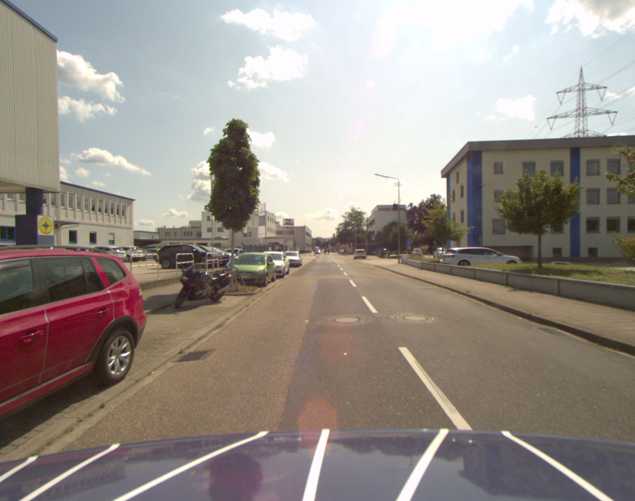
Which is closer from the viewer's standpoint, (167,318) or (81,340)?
(81,340)

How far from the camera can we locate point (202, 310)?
10.0m

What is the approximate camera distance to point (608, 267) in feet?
32.5

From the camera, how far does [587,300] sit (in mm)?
7919

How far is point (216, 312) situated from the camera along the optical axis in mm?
9795

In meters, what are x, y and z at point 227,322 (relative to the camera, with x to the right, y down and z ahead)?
(-2.19, 1.76, 8.57)

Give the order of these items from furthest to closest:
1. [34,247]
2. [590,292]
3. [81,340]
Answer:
[34,247], [590,292], [81,340]

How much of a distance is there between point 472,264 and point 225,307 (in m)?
11.7

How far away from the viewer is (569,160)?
119 feet

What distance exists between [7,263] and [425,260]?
76.6 ft

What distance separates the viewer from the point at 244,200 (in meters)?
12.6

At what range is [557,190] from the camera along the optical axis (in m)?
13.4

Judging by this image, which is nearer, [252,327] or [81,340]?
[81,340]

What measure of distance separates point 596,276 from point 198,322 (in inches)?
393

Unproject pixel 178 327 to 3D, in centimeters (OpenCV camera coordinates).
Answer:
(-313, 174, 797)

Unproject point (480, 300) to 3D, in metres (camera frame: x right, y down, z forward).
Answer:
(4.28, 1.31, 9.07)

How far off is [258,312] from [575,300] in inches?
313

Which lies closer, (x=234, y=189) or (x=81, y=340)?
(x=81, y=340)

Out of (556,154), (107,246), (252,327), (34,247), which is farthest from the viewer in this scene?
(107,246)

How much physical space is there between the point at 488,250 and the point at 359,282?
12105mm

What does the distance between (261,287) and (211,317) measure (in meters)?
6.61

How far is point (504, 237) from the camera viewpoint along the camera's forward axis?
1462 inches

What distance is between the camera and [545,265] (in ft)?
38.3
